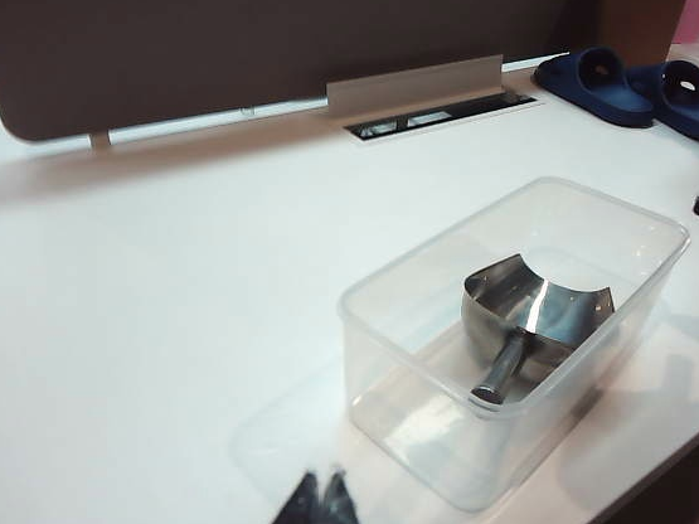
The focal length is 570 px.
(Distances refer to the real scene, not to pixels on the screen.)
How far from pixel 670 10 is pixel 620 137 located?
328 millimetres

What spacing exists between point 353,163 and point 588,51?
50.7cm

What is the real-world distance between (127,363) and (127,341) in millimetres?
26

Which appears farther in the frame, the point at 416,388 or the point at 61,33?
the point at 61,33

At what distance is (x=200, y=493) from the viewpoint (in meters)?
0.366

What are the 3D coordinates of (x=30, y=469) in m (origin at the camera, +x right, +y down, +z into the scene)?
(-0.203, 0.133, 0.377)

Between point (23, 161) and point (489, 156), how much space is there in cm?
60.2

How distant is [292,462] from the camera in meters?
0.385

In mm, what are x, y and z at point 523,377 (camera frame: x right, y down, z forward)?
(134, 89, 434)

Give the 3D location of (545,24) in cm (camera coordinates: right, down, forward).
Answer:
(35.9, -43.4, 103.7)

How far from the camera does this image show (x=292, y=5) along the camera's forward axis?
2.553ft

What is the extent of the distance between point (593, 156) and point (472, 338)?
0.487 m

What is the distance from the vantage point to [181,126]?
83.8 centimetres

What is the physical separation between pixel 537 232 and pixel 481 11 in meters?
0.556

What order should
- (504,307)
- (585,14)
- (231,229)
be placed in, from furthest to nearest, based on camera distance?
(585,14)
(231,229)
(504,307)

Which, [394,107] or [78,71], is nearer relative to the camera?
[78,71]

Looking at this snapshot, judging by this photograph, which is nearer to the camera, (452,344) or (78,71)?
(452,344)

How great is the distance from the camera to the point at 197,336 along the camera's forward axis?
0.482 metres

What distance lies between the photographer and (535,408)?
306 mm

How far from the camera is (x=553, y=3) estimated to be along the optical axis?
40.05 inches

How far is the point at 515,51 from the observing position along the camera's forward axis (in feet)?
3.405

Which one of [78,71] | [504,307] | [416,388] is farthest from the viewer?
[78,71]

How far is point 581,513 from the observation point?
14.14 inches
